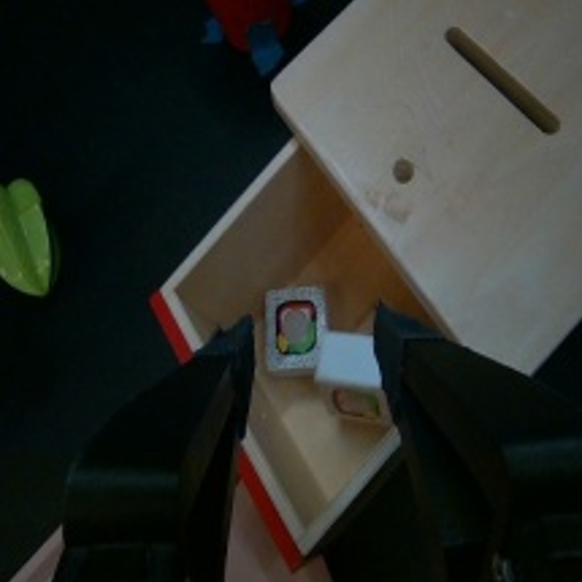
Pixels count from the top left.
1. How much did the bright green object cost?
The photo doesn't show what the green object cost.
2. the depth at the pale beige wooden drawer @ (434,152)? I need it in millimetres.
approx. 171 mm
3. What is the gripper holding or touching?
A small white block
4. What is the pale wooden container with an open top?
box
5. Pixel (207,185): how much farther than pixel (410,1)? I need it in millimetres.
approx. 113 mm
